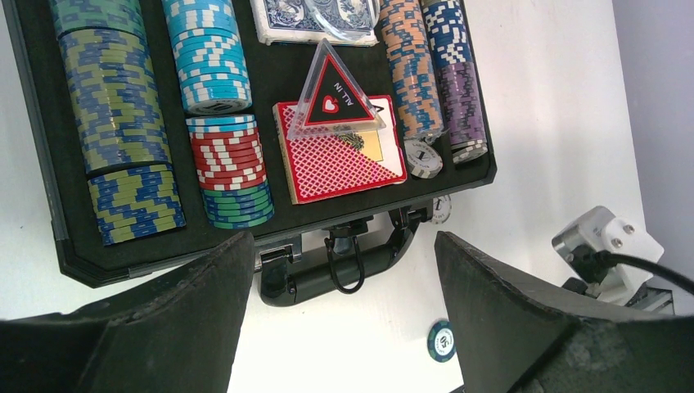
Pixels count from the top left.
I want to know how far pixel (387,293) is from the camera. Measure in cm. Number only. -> 32.3
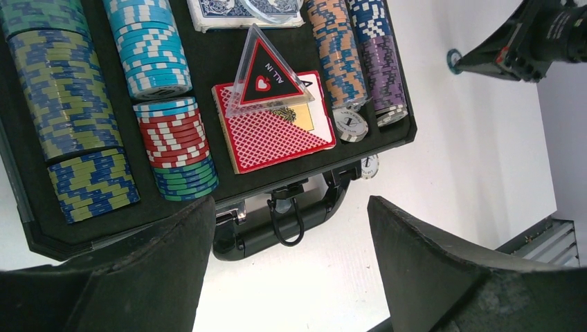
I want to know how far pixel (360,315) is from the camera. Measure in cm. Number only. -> 33.5
